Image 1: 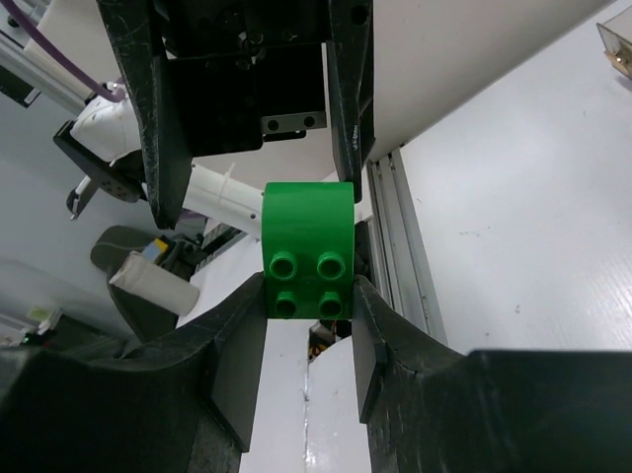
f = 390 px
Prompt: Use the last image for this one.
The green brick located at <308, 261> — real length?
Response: 0.049 m

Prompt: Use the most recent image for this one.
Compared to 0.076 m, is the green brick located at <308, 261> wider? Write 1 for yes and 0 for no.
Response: 0

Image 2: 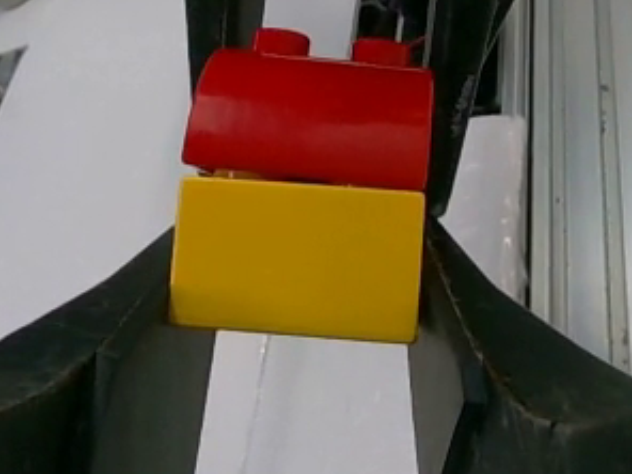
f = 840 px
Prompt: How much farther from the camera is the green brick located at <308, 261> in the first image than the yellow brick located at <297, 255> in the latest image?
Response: 0.028 m

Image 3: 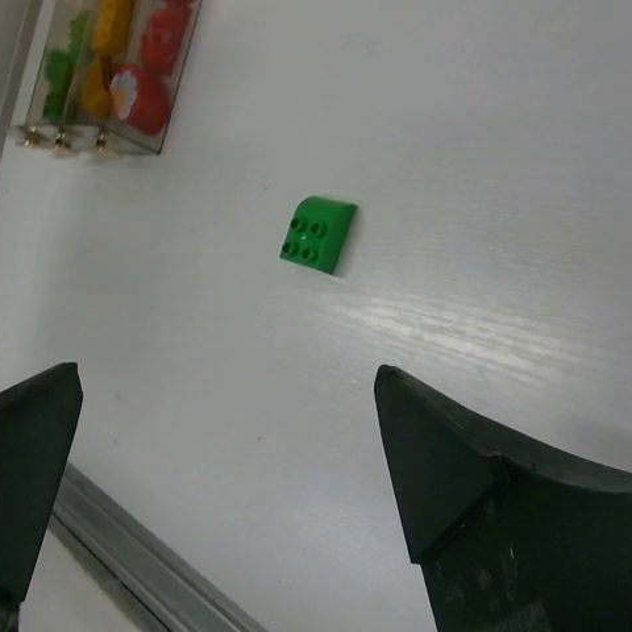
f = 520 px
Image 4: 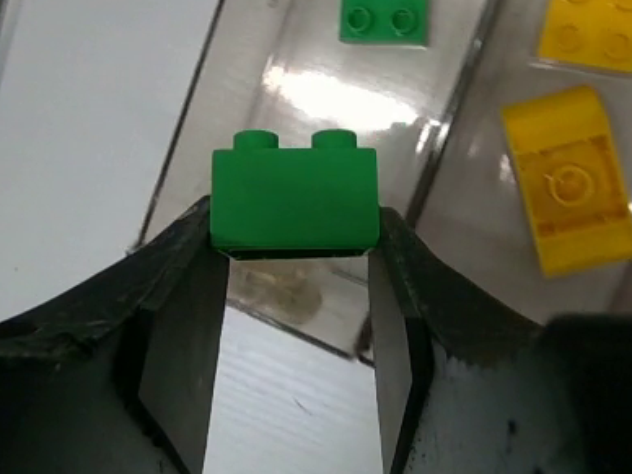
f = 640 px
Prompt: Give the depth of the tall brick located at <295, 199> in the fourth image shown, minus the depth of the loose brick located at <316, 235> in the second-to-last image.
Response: -0.194 m

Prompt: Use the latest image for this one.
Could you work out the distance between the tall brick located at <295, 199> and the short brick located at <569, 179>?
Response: 0.127 m

